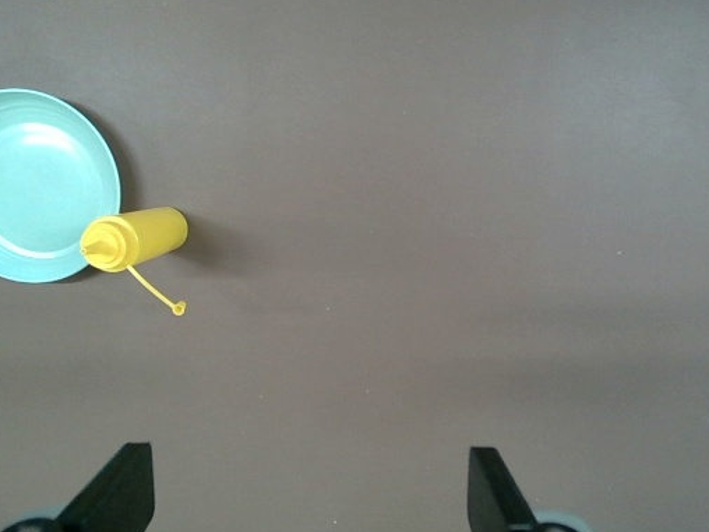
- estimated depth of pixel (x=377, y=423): 24.4 inches
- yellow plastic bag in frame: 0
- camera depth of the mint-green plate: 22.4 inches
